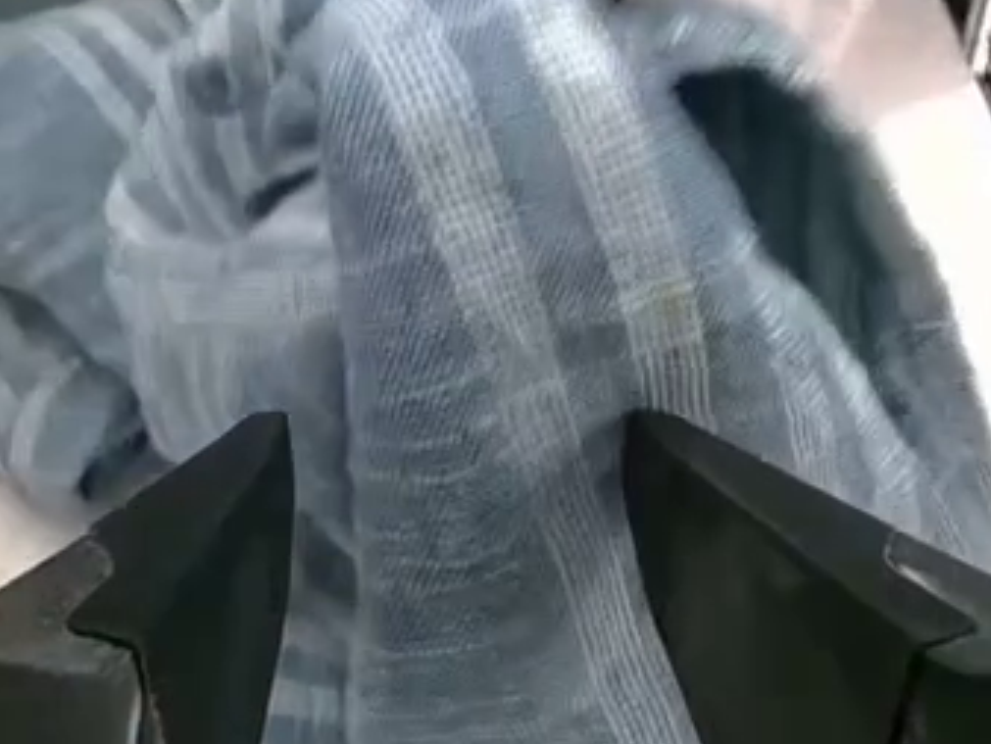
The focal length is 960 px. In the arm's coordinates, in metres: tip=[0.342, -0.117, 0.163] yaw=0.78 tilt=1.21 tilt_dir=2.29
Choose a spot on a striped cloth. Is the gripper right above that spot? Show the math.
Striped cloth: pixel (510, 345)
Where the gripper would land: (457, 462)
Gap right in the picture ≈ 0.005 m
Gap up in the picture ≈ 0.009 m
Picture right, in the arm's axes = (cos(yaw), sin(yaw)) = (cos(0.78), sin(0.78)) = (0.711, 0.703)
Picture up, in the arm's axes = (-sin(yaw), cos(yaw)) = (-0.703, 0.711)
Move = gap right · picture right + gap up · picture up = 0.005 · (0.711, 0.703) + 0.009 · (-0.703, 0.711) = (-0.003, 0.010) m
Target = tip + move = (0.342, -0.117) + (-0.003, 0.010) = (0.339, -0.107) m
Distance to move = √((-0.003)² + 0.010²) = 0.010 m
Lined up (within 0.02 m)? 0.010 < 0.02, so yes
